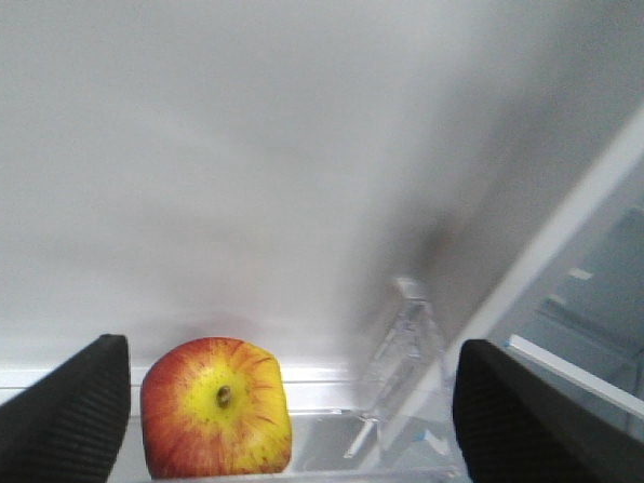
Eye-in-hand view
quick one: wrist camera frame, up or down for the fingers to point at the fridge
Answer in JSON.
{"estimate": "up"}
Relative to where the hand is now, is the fridge left or right? Answer in JSON.
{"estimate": "right"}
left/right distance from the fingertips to the apple
(Unit: cm) Answer in JSON. Positive means left.
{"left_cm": 3.3}
